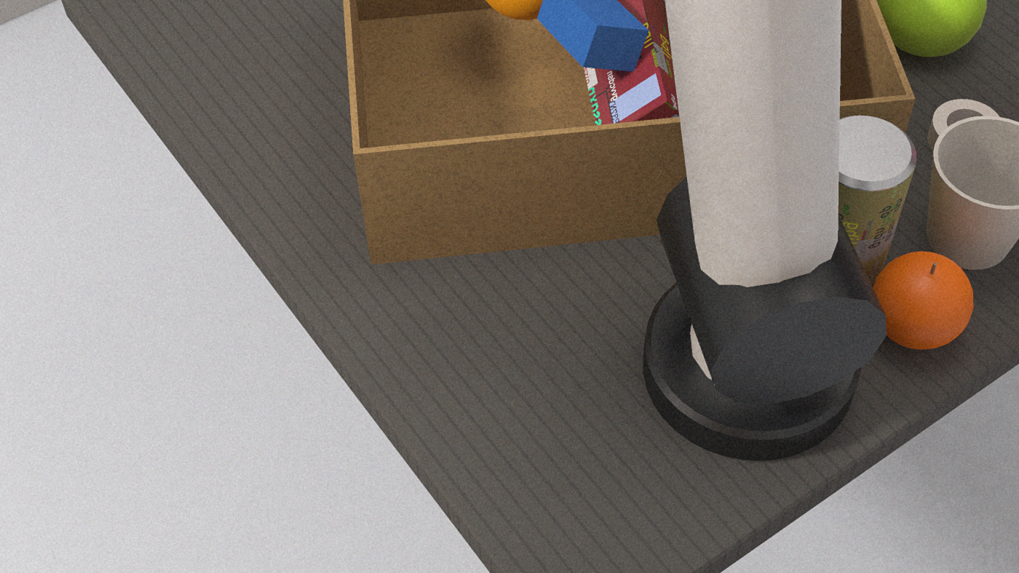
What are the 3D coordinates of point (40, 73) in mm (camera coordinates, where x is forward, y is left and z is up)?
(2237, 737, 334)

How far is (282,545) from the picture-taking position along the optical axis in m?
1.74

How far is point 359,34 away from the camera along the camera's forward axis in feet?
3.86

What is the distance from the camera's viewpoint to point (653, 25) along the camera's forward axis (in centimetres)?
103.3

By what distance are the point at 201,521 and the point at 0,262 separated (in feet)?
1.75

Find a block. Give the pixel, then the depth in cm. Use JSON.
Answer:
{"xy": [595, 32], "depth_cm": 97.9}

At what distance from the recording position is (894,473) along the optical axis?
1784 millimetres

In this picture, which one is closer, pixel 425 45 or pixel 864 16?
pixel 864 16

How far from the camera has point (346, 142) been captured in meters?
1.11

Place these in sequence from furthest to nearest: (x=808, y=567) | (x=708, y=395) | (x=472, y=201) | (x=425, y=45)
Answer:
(x=808, y=567)
(x=425, y=45)
(x=472, y=201)
(x=708, y=395)

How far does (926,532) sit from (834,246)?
3.292ft

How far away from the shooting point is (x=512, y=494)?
3.030 ft

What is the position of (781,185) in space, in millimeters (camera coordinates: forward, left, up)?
(748, -143, 53)

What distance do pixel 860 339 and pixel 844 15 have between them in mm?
331

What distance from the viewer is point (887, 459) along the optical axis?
179.6 cm

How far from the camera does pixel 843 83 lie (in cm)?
110.4

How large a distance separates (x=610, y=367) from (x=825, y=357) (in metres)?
0.17
